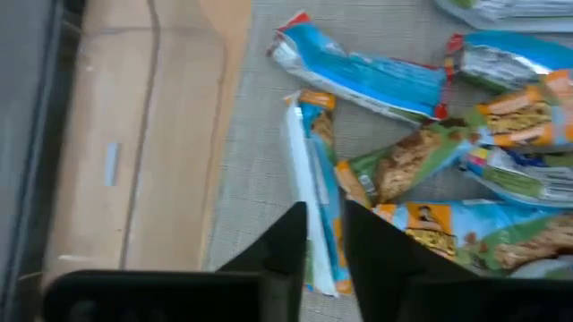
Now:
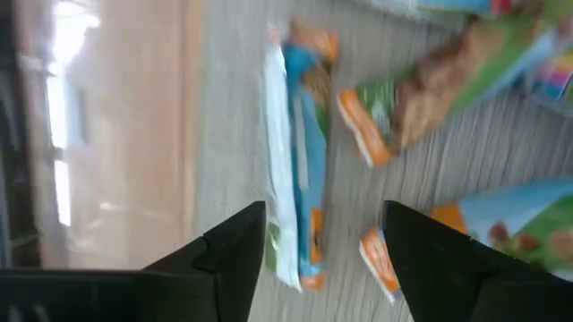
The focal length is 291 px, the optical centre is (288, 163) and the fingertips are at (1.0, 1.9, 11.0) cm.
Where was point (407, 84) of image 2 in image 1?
[384, 161]
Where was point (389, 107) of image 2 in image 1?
[372, 176]
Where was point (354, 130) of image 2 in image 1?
[346, 190]
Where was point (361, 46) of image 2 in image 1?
[352, 131]
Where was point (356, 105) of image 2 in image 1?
[348, 174]
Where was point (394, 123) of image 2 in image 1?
[375, 186]
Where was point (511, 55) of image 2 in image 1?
[448, 148]
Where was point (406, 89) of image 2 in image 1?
[383, 165]
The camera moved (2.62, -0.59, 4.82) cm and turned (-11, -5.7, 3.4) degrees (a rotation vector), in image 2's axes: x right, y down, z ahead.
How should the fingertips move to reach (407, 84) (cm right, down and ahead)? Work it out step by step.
Match in image 1: (384, 161)
Lens distortion: small
With the camera's turn undone = (384, 161) rotated by (11, 5.7, -3.4) degrees = (418, 96)
Parallax in y = 96 - 84 = 12 px
Pixels from centre = 96 - 163 = -67 px
Depth = (focal length * move down - pixels from centre * move ahead) / parallax = (291 * (-0.59) - (-67) * 4.82) / 12 = (-171.69 - (-322.94)) / 12 = 151.25 / 12 = 12.6 cm
Right of the camera = (x - centre x) * depth / focal length = (407 - 288) * 12.6 / 291 = 5.2 cm
Down from the camera = (y - centre y) * depth / focal length = (84 - 163) * 12.6 / 291 = -3.4 cm
Offset = (right, down, depth) - fingertips = (5.2, -3.4, 12.6) - (1.0, 1.9, 11.0) = (4.2, -5.3, 1.6) cm
Between the fingers? no
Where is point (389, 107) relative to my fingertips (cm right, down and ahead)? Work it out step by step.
Match in image 1: (372, 176)
Lens distortion: small
With the camera's turn undone = (372, 176) rotated by (11, 5.7, -3.4) degrees = (405, 113)
Parallax in x = 405 - 389 = 16 px
Pixels from centre = 405 - 288 = 117 px
Depth = (focal length * move right - pixels from centre * move ahead) / parallax = (291 * 2.62 - 117 * 4.82) / 16 = (762.42 - 563.94) / 16 = 198.48 / 16 = 12.4 cm
Right of the camera = (x - centre x) * depth / focal length = (389 - 288) * 12.4 / 291 = 4.3 cm
Down from the camera = (y - centre y) * depth / focal length = (107 - 163) * 12.4 / 291 = -2.4 cm
Offset = (right, down, depth) - fingertips = (4.3, -2.4, 12.4) - (1.0, 1.9, 11.0) = (3.3, -4.3, 1.4) cm
Between the fingers? no
